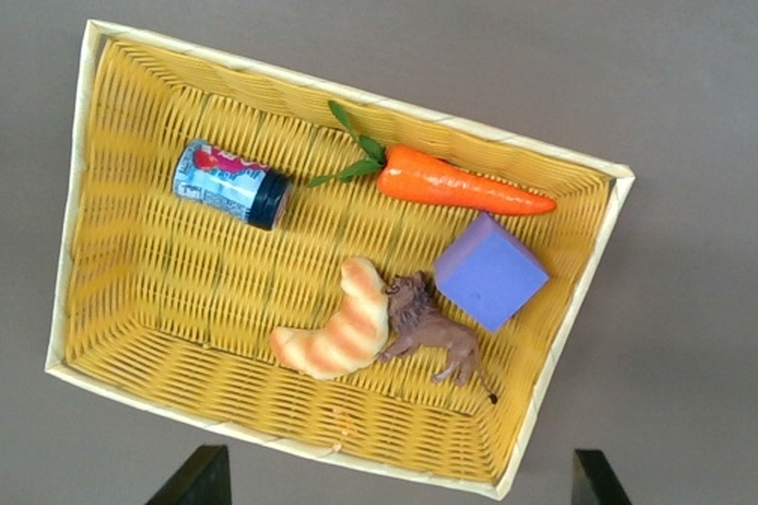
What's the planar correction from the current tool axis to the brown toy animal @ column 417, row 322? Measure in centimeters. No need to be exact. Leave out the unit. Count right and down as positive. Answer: (-1, 4)
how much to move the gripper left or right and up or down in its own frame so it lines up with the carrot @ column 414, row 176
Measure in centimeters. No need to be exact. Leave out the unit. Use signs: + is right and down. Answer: (-1, -8)
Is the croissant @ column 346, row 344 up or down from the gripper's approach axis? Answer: down
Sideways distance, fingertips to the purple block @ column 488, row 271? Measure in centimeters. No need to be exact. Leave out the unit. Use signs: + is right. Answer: 4
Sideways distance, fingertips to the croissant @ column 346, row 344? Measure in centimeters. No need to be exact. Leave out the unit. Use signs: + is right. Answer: -7
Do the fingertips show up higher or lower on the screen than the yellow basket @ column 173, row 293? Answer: lower
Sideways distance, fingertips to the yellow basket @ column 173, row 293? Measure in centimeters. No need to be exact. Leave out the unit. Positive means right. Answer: -22
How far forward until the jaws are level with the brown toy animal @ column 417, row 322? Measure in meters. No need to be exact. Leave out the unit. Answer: 0.31
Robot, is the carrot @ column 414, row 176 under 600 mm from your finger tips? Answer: yes
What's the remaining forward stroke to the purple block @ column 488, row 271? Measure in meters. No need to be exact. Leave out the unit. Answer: 0.27
